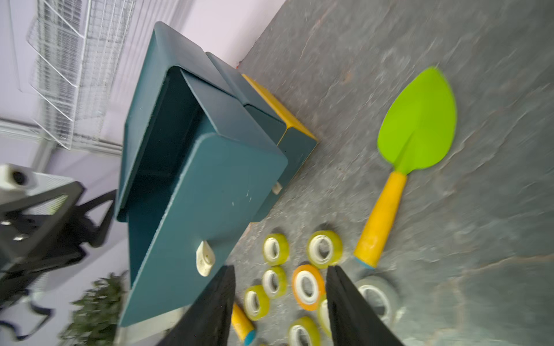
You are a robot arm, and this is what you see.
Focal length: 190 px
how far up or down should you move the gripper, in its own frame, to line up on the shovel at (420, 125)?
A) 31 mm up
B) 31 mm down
A

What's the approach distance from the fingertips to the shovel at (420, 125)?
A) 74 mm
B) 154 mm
B

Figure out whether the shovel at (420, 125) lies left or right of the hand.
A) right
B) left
A

